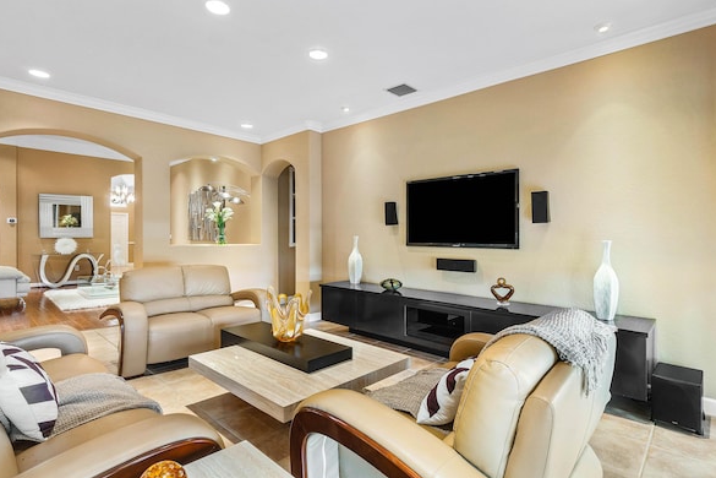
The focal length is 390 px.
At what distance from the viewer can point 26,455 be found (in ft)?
4.54

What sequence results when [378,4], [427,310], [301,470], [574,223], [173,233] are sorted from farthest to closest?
[173,233] → [427,310] → [574,223] → [378,4] → [301,470]

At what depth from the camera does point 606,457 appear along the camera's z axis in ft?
7.16

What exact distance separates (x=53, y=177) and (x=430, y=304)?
9.11 metres

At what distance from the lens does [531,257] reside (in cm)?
353

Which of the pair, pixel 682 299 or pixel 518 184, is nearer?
pixel 682 299

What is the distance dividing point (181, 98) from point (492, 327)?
4.09m

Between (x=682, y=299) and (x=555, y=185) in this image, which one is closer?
(x=682, y=299)

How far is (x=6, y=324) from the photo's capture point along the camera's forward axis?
516cm

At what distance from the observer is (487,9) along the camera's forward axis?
2.67 m

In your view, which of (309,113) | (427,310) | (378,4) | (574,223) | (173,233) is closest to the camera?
(378,4)

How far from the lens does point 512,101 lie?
144 inches

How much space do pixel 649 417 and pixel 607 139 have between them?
2072mm

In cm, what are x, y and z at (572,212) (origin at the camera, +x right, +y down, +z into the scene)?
(183, -22, 329)

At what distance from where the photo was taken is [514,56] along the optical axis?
3377 millimetres

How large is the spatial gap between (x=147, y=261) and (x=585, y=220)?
4982 millimetres

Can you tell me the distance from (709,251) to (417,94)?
9.59 feet

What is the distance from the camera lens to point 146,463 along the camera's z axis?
3.72ft

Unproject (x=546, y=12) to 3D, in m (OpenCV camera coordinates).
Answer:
(1.32, -1.58, 2.71)

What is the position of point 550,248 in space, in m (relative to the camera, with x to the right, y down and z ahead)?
(1.70, 0.08, 3.42)

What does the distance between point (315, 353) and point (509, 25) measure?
108 inches

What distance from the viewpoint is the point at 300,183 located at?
18.0 ft

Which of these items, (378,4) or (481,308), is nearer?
(378,4)
